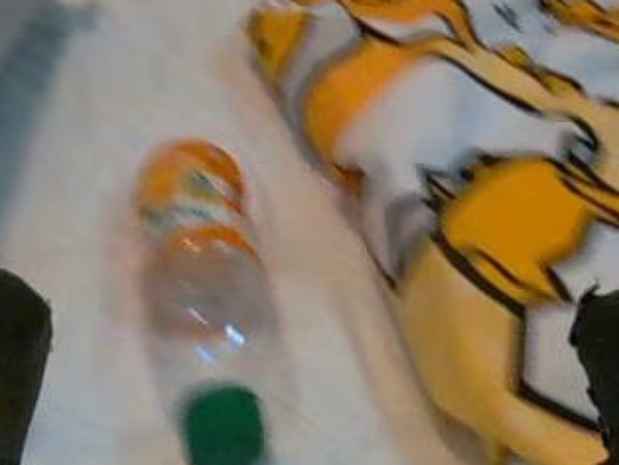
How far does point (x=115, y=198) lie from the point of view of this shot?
The camera is 16.1 inches from point (x=115, y=198).
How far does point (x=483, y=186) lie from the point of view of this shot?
The camera is 13.4 inches from point (x=483, y=186).
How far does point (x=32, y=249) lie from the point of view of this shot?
The camera is 14.6 inches from point (x=32, y=249).
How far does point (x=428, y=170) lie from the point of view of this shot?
The camera is 13.7 inches from point (x=428, y=170).
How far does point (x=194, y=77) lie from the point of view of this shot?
The camera is 20.3 inches from point (x=194, y=77).
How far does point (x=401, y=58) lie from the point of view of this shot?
The camera is 16.4 inches from point (x=401, y=58).
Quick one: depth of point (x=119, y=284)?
Maybe 14.1 inches.
